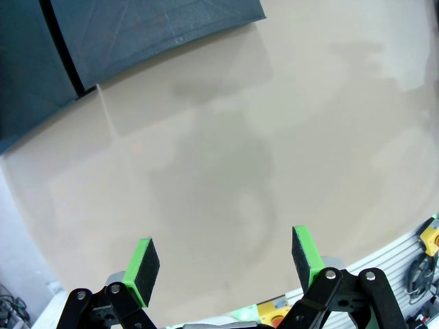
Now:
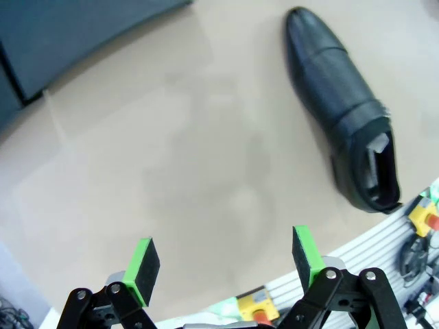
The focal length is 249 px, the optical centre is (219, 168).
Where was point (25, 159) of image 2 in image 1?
[67, 151]
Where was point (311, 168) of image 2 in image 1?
[347, 185]
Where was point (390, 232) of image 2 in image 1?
[401, 250]
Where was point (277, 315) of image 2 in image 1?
hidden
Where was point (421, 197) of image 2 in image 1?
[433, 219]
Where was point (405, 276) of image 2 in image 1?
[411, 293]
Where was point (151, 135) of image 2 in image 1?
[208, 141]
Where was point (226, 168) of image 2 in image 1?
[274, 179]
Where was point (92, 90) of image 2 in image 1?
[151, 90]
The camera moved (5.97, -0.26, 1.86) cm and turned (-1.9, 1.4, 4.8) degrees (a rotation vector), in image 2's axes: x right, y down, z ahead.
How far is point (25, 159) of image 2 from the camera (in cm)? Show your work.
Match in image 1: (67, 151)
Lens distortion: too large to triangulate
Depth ~ 29.2 cm
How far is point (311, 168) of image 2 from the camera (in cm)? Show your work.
Match in image 1: (347, 185)
Lens distortion: too large to triangulate
Depth ~ 32.8 cm
